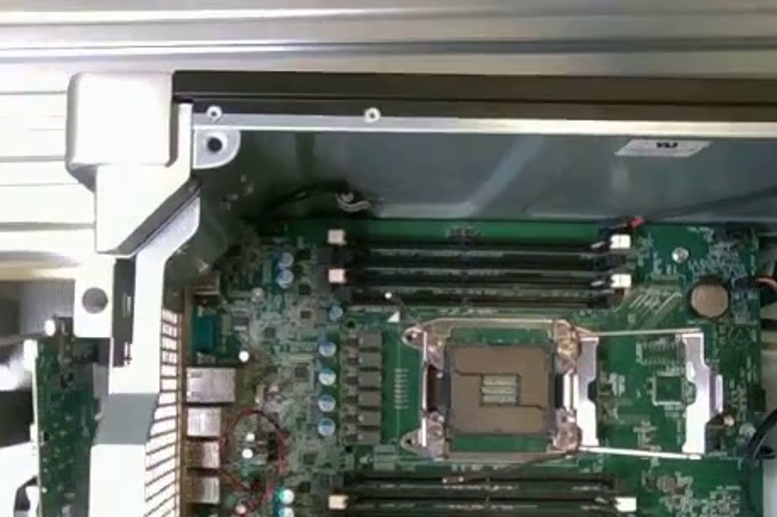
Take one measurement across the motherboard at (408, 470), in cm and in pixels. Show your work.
Actual size ≈ 29.0 cm
Endpoints: (192, 464), (738, 481)
Apparent size = √((738 − 192)² + (481 − 464)²) = 546 px
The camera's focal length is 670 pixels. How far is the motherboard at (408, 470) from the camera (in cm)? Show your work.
Distance = focal length × actual size / apparent size = 670 × 29.0 / 546 = 35.6 cm
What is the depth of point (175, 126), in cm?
21.1
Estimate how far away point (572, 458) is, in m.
0.356
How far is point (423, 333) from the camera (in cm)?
35.8
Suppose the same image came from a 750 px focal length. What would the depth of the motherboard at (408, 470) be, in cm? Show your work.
Distance = focal length × actual size / apparent size = 750 × 29.0 / 546 = 39.8 cm
